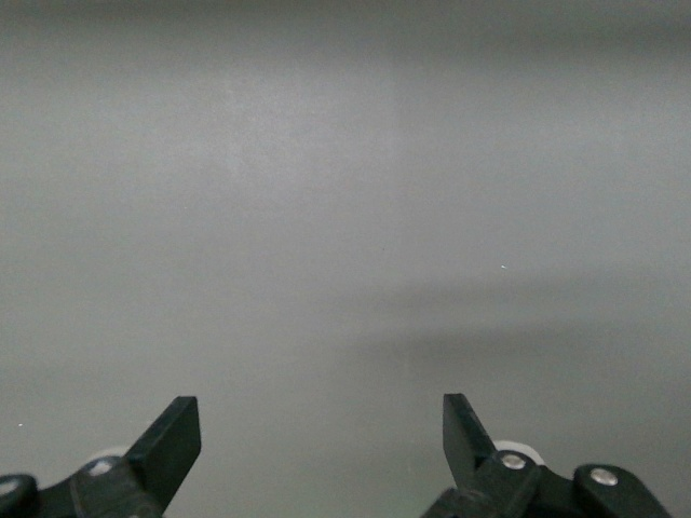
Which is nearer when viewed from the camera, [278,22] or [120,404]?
[278,22]

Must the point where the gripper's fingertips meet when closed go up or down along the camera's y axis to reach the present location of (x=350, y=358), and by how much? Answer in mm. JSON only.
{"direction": "down", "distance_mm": 71}

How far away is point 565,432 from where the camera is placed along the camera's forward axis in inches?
23.72

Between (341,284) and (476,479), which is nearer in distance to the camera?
(476,479)

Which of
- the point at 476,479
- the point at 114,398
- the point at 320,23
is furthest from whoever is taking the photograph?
the point at 114,398

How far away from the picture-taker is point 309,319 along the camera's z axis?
0.577 metres

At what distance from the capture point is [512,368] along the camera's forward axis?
1.927 feet

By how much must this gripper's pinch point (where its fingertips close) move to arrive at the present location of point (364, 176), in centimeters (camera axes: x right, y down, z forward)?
(3.1, -17.6, 38.2)

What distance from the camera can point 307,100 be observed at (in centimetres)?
53.2

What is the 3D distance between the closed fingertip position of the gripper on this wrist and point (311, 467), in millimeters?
510

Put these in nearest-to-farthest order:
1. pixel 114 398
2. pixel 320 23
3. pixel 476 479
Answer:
pixel 476 479
pixel 320 23
pixel 114 398

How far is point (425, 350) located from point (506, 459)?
488mm

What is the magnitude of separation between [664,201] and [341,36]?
474 millimetres

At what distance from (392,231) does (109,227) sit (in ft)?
1.244

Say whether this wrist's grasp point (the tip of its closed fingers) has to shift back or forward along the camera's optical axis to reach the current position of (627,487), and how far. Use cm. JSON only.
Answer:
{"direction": "back", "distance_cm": 7.1}

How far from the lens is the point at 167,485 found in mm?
126

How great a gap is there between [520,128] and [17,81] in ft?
2.118

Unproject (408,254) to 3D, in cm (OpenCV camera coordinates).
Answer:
(8.0, -1.3, 56.3)

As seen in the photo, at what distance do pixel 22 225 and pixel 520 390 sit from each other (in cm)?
72.3

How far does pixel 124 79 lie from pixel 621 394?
31.47 inches

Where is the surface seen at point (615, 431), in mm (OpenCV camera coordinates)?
(388, 243, 602)

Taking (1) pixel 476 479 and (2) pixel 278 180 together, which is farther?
(2) pixel 278 180

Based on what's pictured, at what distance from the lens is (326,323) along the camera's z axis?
0.578m

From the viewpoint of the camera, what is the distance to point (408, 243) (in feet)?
1.838

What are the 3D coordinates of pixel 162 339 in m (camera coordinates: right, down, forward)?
(-0.261, 0.106, 0.583)

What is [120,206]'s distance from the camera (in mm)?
554

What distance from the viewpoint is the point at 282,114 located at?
1.755 ft
